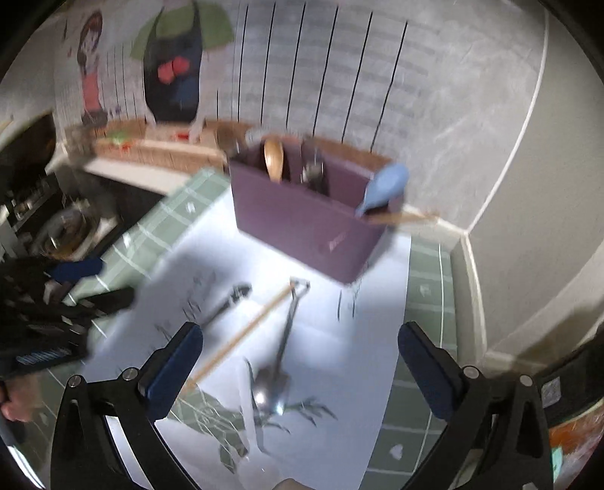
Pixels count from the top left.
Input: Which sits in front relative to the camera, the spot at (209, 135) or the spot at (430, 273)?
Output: the spot at (430, 273)
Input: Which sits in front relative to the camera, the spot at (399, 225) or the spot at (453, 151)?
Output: the spot at (453, 151)
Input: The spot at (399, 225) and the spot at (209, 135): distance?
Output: 34.3 cm
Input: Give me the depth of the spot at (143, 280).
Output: 23.4 cm
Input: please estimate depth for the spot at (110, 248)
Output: 25.1 cm
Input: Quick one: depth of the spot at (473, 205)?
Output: 26.2 cm
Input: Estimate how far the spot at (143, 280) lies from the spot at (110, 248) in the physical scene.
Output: 9.5 cm
